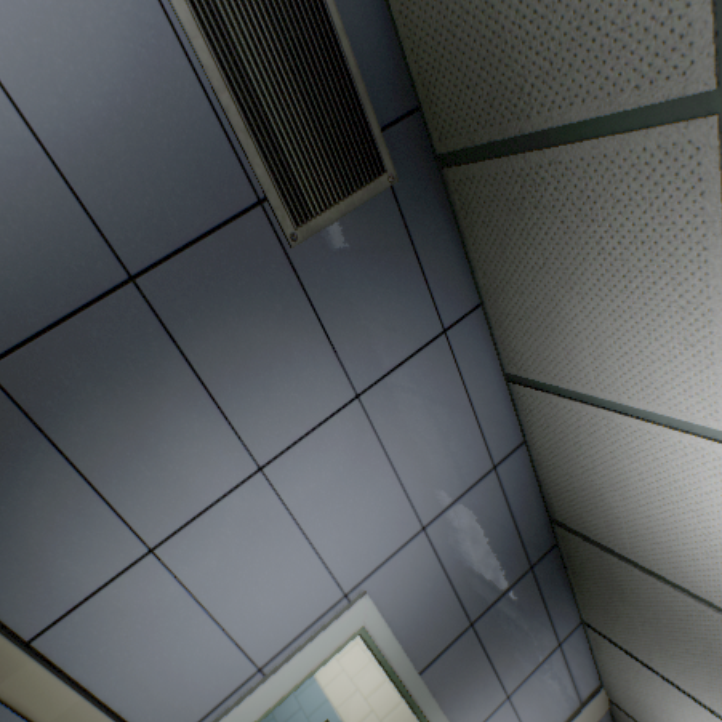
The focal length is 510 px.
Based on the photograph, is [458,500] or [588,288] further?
[458,500]

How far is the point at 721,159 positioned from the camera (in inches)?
51.6

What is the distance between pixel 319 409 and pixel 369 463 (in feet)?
1.21

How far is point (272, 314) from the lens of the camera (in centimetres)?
183

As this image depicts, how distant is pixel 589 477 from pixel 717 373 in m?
0.93

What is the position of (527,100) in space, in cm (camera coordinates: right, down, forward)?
(47, -74, 161)

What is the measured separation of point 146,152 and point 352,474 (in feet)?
4.54

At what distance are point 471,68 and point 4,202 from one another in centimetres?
141

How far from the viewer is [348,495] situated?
215 centimetres

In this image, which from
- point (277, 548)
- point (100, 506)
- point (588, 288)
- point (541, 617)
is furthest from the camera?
point (541, 617)

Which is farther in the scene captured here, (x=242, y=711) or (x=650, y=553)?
(x=650, y=553)

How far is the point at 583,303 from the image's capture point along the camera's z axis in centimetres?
186

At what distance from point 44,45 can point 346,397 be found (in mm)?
1406

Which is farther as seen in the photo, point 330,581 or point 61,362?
point 330,581

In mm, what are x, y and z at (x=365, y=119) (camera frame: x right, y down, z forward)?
(8, -818, 1874)

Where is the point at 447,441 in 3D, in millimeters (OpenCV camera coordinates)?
(397, 385, 2392)

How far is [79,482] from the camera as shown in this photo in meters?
1.57

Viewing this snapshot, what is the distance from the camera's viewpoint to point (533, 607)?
3.04 m

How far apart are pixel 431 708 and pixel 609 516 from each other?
1452mm

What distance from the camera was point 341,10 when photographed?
1775 mm

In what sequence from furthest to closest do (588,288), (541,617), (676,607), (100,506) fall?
1. (541,617)
2. (676,607)
3. (588,288)
4. (100,506)

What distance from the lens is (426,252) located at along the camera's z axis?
213cm

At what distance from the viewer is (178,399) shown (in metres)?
1.70
